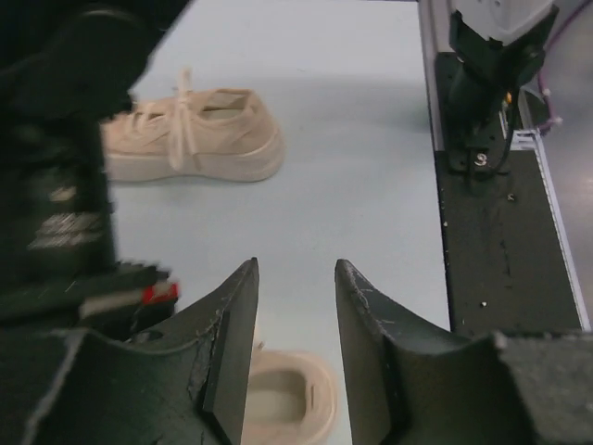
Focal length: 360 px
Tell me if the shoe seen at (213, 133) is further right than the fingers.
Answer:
No
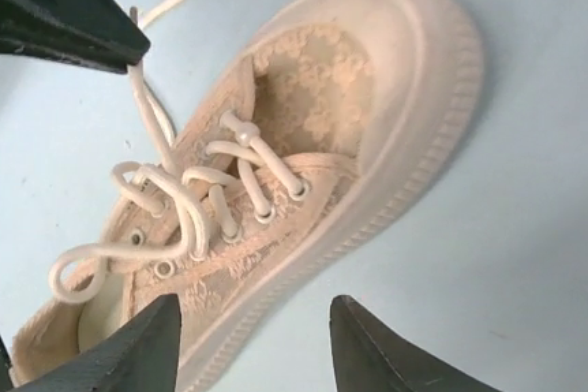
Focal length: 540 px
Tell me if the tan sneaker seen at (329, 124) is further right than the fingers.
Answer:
Yes
